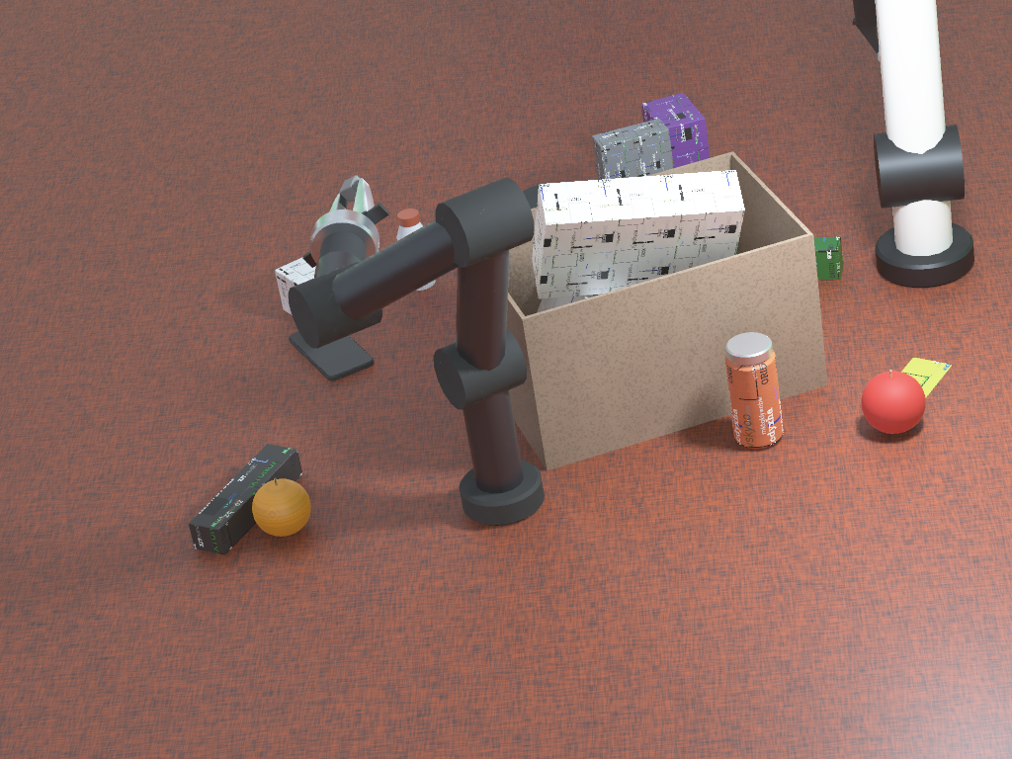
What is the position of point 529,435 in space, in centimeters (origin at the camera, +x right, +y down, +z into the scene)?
(2.9, 7.0, 333.2)

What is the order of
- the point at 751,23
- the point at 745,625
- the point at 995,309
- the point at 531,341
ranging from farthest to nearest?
1. the point at 751,23
2. the point at 995,309
3. the point at 531,341
4. the point at 745,625

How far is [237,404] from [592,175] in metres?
0.720

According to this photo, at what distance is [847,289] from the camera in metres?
3.555

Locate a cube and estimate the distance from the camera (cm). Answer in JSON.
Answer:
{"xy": [350, 189], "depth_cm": 327.7}

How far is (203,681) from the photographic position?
3.023 meters

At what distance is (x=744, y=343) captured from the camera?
321.1 cm

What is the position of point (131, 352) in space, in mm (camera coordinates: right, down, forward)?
(-521, -38, 3688)

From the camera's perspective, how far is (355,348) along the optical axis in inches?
141.45

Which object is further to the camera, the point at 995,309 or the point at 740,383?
the point at 995,309

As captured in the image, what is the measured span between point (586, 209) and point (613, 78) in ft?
3.490

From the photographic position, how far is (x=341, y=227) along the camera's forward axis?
124.55 inches

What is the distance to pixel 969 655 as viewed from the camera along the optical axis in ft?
9.399

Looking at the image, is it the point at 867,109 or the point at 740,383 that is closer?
the point at 740,383

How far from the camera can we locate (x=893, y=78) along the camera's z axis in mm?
3423

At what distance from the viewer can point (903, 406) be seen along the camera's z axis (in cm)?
320.2

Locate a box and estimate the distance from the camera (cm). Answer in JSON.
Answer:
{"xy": [632, 229], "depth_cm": 319.9}

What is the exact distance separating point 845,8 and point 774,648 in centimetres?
167.1

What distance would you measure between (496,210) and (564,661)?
1.671 ft
